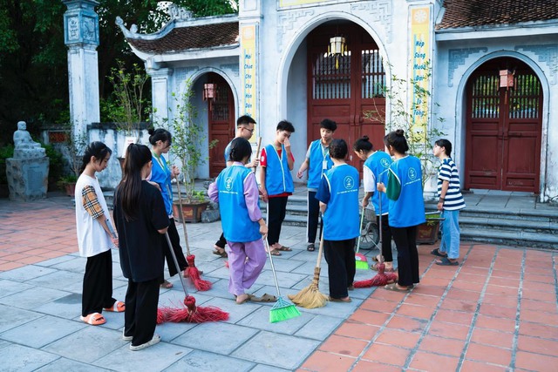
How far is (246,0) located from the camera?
10344 mm

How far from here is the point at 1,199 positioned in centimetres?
1186

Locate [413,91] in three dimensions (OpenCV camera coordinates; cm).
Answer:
(229, -162, 904)

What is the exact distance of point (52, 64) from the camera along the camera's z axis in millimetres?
14523

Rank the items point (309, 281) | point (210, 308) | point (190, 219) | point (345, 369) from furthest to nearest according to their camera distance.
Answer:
point (190, 219) > point (309, 281) > point (210, 308) > point (345, 369)

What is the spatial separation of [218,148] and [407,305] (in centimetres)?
857

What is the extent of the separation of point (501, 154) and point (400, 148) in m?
5.51

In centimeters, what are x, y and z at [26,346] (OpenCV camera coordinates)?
(-192, 122, 404)

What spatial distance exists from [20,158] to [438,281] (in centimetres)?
960

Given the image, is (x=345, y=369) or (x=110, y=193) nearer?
(x=345, y=369)

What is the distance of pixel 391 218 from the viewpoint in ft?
17.1

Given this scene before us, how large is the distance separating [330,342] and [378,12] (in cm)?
701

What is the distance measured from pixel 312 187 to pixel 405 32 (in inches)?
158

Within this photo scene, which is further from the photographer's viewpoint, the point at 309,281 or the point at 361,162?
the point at 361,162

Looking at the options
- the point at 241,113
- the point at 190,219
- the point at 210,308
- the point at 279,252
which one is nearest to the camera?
the point at 210,308

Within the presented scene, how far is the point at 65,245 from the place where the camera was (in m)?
7.48

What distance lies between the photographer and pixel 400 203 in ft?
17.0

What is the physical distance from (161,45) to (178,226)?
5.23 meters

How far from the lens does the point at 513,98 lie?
970cm

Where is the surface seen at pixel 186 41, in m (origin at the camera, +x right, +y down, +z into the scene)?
(-2.10, -3.27, 11.98)

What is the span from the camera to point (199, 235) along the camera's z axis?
26.2 ft

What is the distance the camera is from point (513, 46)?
9008mm

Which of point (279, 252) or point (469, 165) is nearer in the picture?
point (279, 252)
